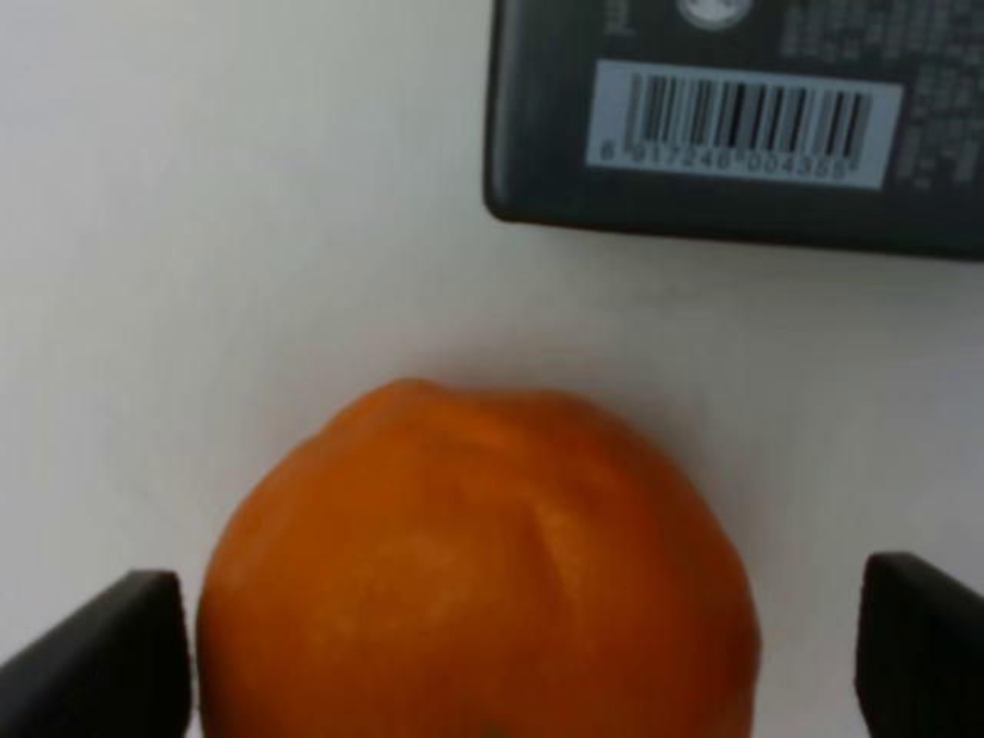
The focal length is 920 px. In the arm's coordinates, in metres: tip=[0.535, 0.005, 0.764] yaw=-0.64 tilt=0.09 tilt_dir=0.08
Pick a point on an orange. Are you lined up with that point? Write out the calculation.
Orange: pixel (478, 569)
Going straight down, the gripper lands at: (528, 615)
Error right in the image ≈ -0.007 m
Error up in the image ≈ 0.012 m
Image right, in the arm's axes = (cos(yaw), sin(yaw)) = (cos(-0.64), sin(-0.64)) = (0.802, -0.597)
Image up, in the arm's axes = (-sin(yaw), cos(yaw)) = (0.597, 0.802)
Move = error right × image right + error up × image up = -0.007 × (0.802, -0.597) + 0.012 × (0.597, 0.802) = (0.002, 0.014) m
Goal = tip + move = (0.535, 0.005) + (0.002, 0.014) = (0.537, 0.019) m
Length of the move = √(0.002² + 0.014²) = 0.014 m
Lined up (within 0.02 m)? 0.014 < 0.02, so yes
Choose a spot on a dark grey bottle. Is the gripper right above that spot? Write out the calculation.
Dark grey bottle: pixel (740, 123)
Going straight down, the gripper lands at: (528, 615)
Error right in the image ≈ 0.029 m
Error up in the image ≈ 0.060 m
Image right, in the arm's axes = (cos(yaw), sin(yaw)) = (cos(-0.64), sin(-0.64)) = (0.802, -0.597)
Image up, in the arm's axes = (-sin(yaw), cos(yaw)) = (0.597, 0.802)
Move = error right × image right + error up × image up = 0.029 × (0.802, -0.597) + 0.060 × (0.597, 0.802) = (0.059, 0.031) m
Goal = tip + move = (0.535, 0.005) + (0.059, 0.031) = (0.594, 0.036) m
Length of the move = √(0.059² + 0.031²) = 0.067 m
Lined up (within 0.02 m)? 0.067 ≥ 0.02, so no
